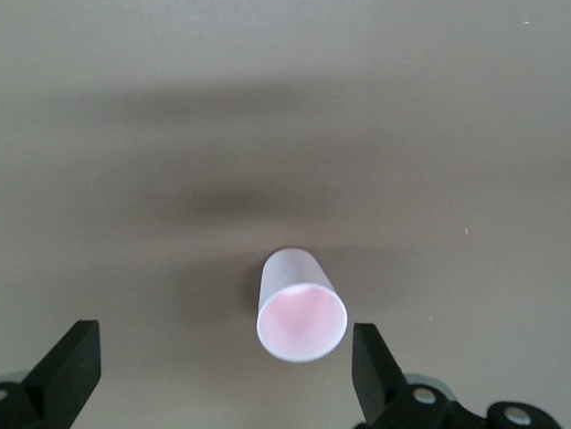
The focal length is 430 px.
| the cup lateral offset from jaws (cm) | right: 6.3 |
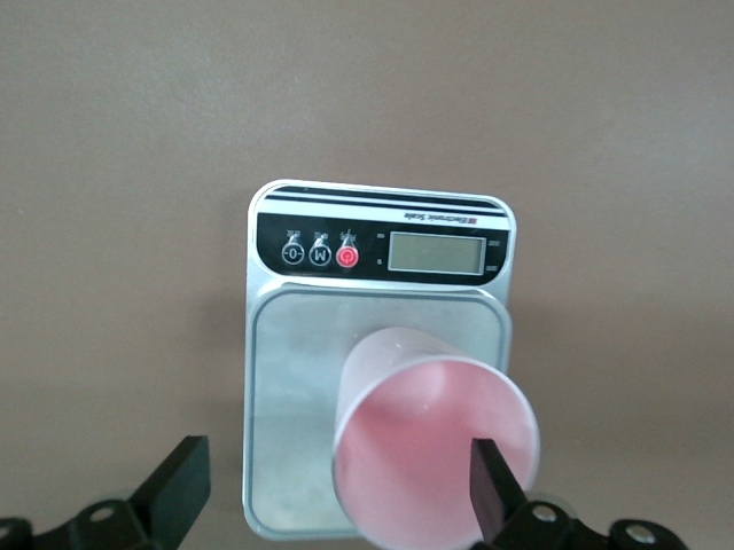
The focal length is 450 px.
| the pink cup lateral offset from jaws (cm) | right: 3.6 |
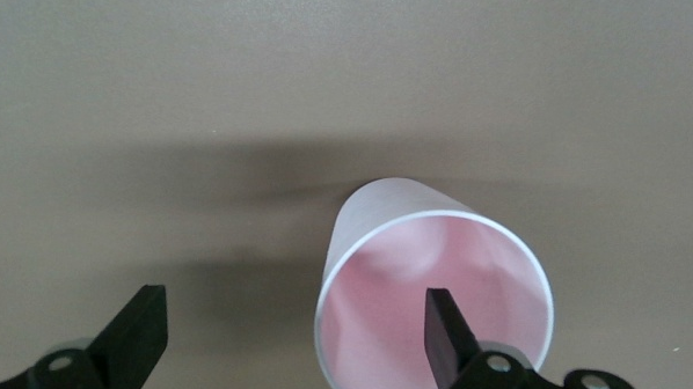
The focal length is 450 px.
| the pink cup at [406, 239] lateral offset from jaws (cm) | right: 4.9 |
